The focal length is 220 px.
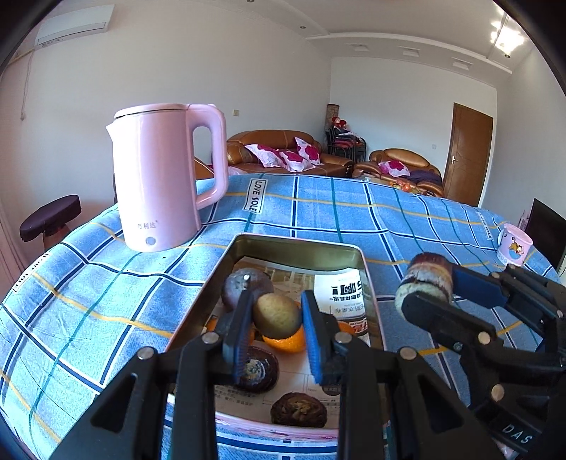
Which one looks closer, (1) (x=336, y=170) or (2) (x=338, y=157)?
(1) (x=336, y=170)

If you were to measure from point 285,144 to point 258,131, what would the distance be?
43.7cm

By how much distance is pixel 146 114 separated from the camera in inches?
8.18

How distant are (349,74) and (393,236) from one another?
15.705 ft

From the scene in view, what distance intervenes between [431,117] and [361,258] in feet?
14.61

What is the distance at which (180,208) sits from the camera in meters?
0.30

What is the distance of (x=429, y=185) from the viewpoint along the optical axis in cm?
260.6

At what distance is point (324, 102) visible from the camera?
147.05 inches

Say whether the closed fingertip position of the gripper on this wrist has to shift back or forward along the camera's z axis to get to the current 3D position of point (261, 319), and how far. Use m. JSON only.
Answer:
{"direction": "back", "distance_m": 0.026}

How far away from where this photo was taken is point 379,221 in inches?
14.83

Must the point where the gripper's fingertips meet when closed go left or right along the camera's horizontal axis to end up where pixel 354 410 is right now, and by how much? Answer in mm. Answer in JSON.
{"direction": "right", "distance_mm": 22}

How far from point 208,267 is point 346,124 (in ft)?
15.14

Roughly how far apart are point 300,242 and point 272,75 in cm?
337.6

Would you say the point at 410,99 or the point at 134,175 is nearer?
the point at 134,175

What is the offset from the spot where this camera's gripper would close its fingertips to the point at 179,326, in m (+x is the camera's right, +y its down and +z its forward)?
(-0.068, 0.025, 0.003)

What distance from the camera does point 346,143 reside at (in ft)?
11.52

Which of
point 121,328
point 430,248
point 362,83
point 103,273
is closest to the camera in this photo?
point 121,328

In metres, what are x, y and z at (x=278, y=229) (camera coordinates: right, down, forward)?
(0.002, -0.022, 0.359)

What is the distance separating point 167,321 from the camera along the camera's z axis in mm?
181

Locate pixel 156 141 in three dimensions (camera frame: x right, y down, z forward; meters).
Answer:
(-0.162, -0.136, 0.236)

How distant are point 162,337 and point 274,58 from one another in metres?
3.64

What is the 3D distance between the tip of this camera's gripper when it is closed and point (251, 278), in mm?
62

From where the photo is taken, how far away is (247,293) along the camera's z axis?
0.11 metres

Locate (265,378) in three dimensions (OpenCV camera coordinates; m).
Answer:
(-0.008, 0.096, 0.131)

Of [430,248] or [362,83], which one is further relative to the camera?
[362,83]

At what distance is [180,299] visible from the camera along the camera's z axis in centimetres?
21.3

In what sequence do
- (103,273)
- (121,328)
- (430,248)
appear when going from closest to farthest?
(121,328) → (103,273) → (430,248)
